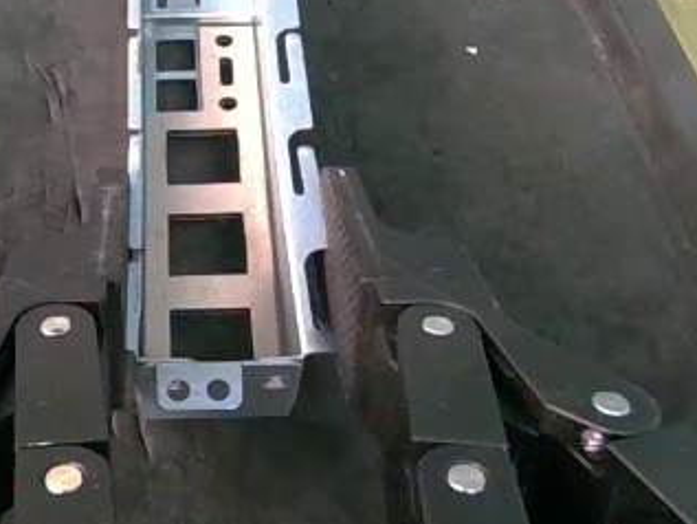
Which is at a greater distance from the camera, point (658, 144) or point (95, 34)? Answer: point (658, 144)
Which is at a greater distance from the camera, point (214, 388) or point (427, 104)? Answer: point (427, 104)
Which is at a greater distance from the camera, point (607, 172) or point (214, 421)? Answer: point (607, 172)
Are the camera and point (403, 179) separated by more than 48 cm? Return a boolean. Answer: false
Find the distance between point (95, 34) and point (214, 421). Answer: 9.1 cm
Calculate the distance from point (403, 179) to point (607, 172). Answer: 6.7 cm
